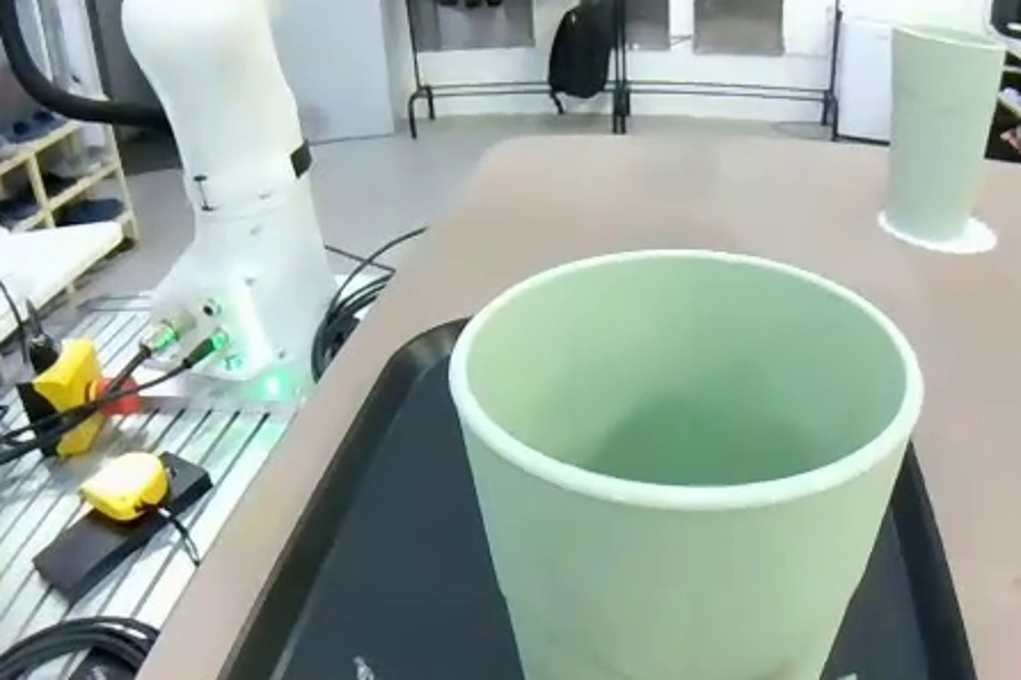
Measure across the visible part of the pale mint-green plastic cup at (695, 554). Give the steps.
True span: about 7.5 cm
Opposite edges: (507, 600), (885, 509)
Apparent span = sqrt((885 - 507)^2 + (600 - 509)^2) = 389 px
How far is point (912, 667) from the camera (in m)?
0.281
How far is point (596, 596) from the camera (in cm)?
13.8
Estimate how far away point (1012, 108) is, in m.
2.563
